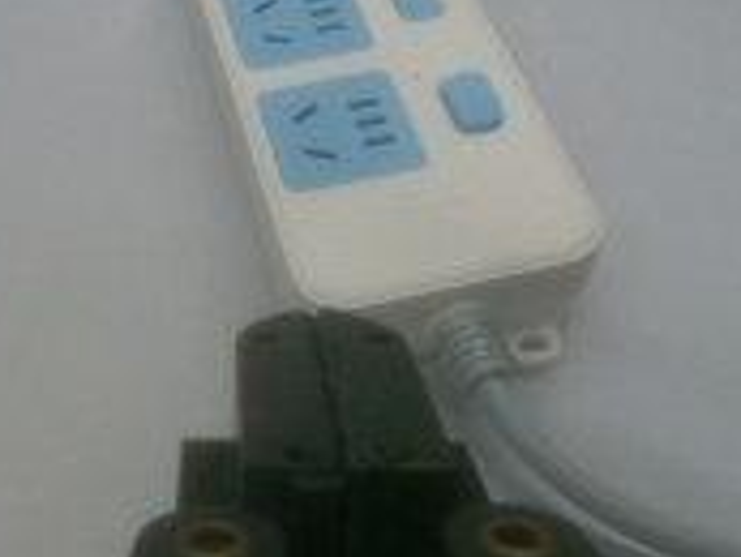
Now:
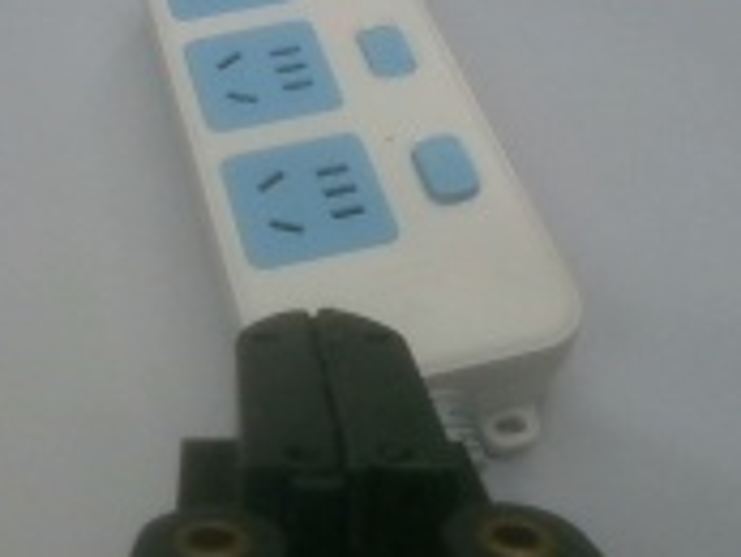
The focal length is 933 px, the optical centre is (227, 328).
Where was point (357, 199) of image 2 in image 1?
[388, 129]
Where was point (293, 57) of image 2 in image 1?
[325, 3]
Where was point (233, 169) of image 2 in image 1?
[269, 103]
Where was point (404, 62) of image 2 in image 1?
[432, 7]
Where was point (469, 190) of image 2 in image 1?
[494, 121]
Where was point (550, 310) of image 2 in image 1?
[572, 229]
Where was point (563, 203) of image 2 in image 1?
[583, 145]
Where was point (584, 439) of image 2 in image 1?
[604, 358]
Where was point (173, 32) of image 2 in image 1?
out of view
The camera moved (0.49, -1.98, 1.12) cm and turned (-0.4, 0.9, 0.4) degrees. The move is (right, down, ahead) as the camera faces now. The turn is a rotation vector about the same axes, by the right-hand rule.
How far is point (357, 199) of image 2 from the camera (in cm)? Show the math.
Same point in image 1: (388, 129)
Lens distortion: small
Without the rotation = (388, 129) rotated by (0.4, -0.9, -0.4) degrees = (372, 122)
Parallax in y = 122 - 199 = -77 px
Pixels from centre = 122 - 328 = -206 px
Depth = (focal length × move down - pixels from centre × move ahead) / parallax = (933 × (-1.98) - (-206) × 1.12) / (-77) = (-1847.34 - (-230.72)) / (-77) = -1616.62 / (-77) = 21.0 cm
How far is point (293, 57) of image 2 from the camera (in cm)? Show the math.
Same point in image 1: (325, 3)
Lens distortion: small
Without the rotation = (325, 3) rotated by (0.4, -0.9, -0.4) degrees = (308, -4)
Parallax in y = -4 - 57 = -61 px
Pixels from centre = -4 - 328 = -332 px
Depth = (focal length × move down - pixels from centre × move ahead) / parallax = (933 × (-1.98) - (-332) × 1.12) / (-61) = (-1847.34 - (-371.84)) / (-61) = -1475.5 / (-61) = 24.2 cm
